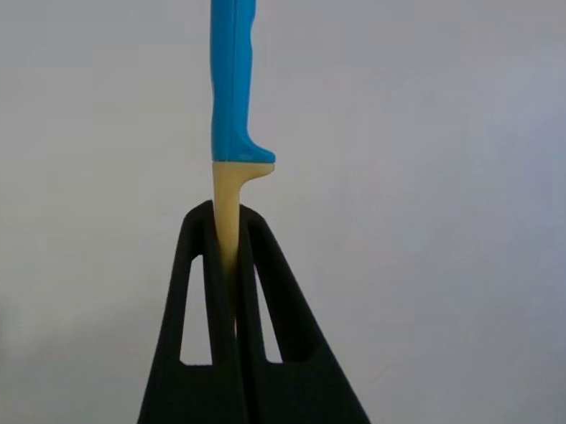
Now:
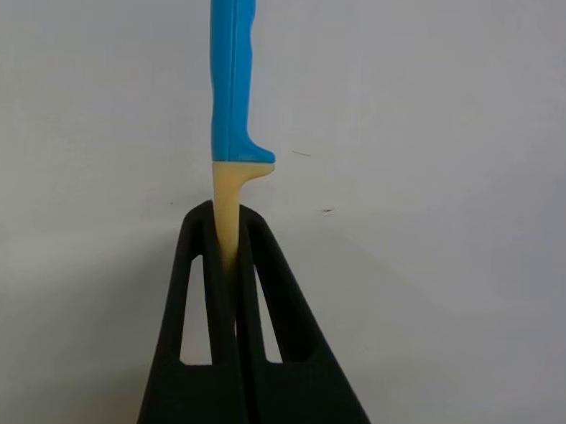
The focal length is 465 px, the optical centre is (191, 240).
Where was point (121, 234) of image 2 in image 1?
[125, 298]
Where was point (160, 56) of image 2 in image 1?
[135, 198]
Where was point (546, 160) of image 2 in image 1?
[340, 233]
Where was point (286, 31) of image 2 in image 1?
[199, 178]
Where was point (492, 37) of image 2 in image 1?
[305, 171]
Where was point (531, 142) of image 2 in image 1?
[331, 224]
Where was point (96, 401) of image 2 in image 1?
[120, 393]
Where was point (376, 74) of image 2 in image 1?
[248, 197]
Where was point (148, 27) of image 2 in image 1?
[127, 183]
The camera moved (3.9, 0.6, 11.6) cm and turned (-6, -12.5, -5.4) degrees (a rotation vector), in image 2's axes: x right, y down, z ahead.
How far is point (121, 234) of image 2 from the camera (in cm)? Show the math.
Same point in image 1: (125, 298)
Lens distortion: small
Corrected for the turn = (125, 298) rotated by (6, 12.5, 5.4) degrees = (224, 247)
Shift in x = 224 - 121 = 103 px
Pixels from centre = 224 - 191 = 33 px
Depth = (focal length * move right - pixels from centre * move ahead) / shift = (465 * 3.9 - 33 * 11.6) / 103 = (1813.5 - 382.8) / 103 = 1430.7 / 103 = 13.9 cm
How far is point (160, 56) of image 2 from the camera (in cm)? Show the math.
Same point in image 1: (135, 198)
Lens distortion: small
Corrected for the turn = (135, 198) rotated by (6, 12.5, 5.4) degrees = (243, 148)
Shift in y = 148 - 56 = 92 px
Pixels from centre = 148 - 240 = -92 px
Depth = (focal length * move down - pixels from centre * move ahead) / shift = (465 * 0.6 - (-92) * 11.6) / 92 = (279 - (-1067.2)) / 92 = 1346.2 / 92 = 14.6 cm
